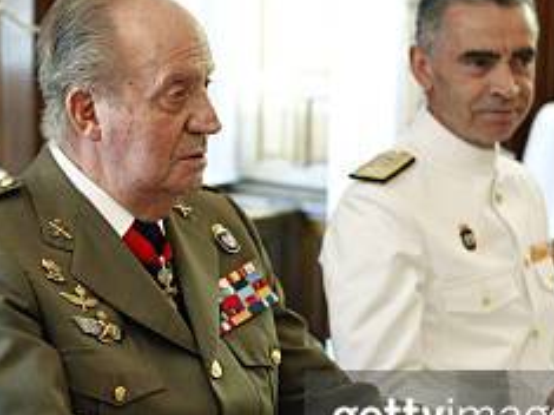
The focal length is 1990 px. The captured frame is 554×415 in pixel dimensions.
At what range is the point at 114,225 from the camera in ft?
8.49

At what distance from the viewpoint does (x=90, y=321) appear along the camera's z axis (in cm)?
248

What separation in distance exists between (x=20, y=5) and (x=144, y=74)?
9.07 ft

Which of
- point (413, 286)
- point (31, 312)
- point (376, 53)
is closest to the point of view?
point (31, 312)

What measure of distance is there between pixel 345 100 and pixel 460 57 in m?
2.70

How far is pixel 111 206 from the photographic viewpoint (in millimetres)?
2600

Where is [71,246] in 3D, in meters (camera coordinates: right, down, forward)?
(-0.26, 0.05, 2.53)

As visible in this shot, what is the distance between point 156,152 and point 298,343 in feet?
1.43

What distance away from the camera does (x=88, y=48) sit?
2.59 m

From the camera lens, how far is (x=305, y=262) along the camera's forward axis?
635 cm

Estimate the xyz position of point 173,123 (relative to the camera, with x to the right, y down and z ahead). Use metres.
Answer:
(-0.13, -0.11, 2.58)

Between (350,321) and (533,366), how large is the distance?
13.9 inches

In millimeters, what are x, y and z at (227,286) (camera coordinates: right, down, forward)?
(-68, 108, 2713)

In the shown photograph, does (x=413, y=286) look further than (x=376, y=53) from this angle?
No

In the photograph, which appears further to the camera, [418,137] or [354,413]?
[418,137]

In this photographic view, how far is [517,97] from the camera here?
3.31 metres

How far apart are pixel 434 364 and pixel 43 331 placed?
952 millimetres

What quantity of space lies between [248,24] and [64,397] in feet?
13.0

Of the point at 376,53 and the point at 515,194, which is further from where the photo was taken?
the point at 376,53

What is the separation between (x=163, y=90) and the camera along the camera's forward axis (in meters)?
2.58

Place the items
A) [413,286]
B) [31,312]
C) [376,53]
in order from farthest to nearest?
[376,53]
[413,286]
[31,312]

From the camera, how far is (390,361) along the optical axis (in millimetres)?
3110

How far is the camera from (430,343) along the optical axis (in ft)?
10.7
